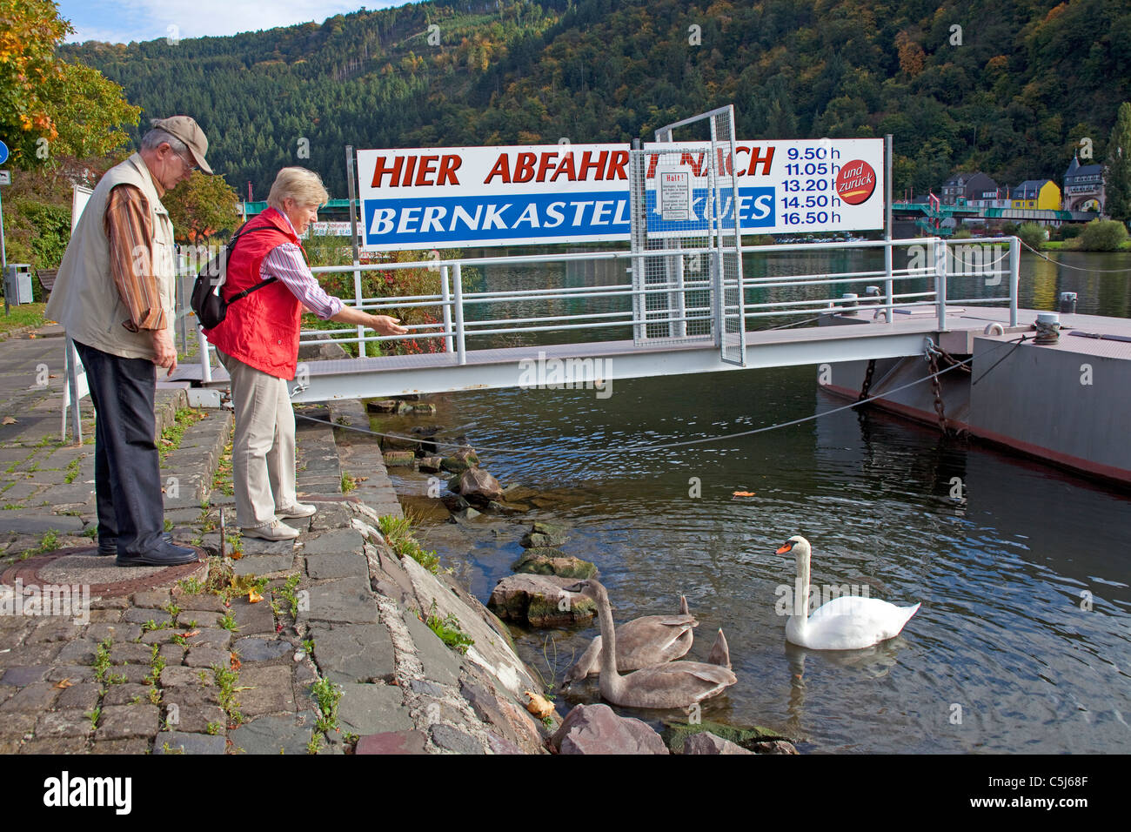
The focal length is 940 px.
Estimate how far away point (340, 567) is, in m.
5.336
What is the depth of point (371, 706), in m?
3.883
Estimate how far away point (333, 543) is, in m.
5.719
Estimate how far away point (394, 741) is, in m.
3.619
